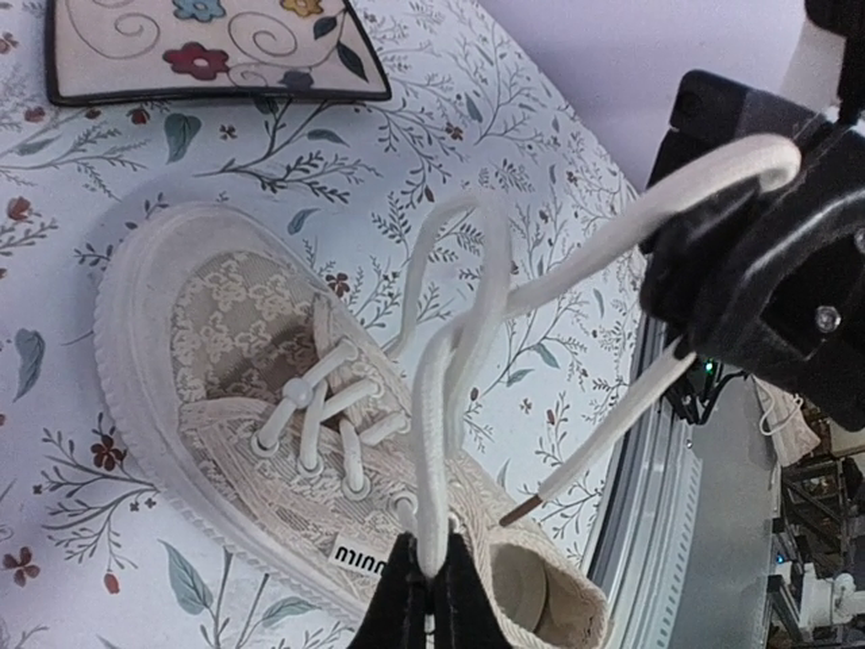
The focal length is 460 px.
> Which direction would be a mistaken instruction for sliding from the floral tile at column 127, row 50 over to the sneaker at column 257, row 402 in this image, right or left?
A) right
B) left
B
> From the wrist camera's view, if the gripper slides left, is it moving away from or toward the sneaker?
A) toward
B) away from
A
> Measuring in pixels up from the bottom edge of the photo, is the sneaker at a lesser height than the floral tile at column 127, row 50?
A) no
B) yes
B
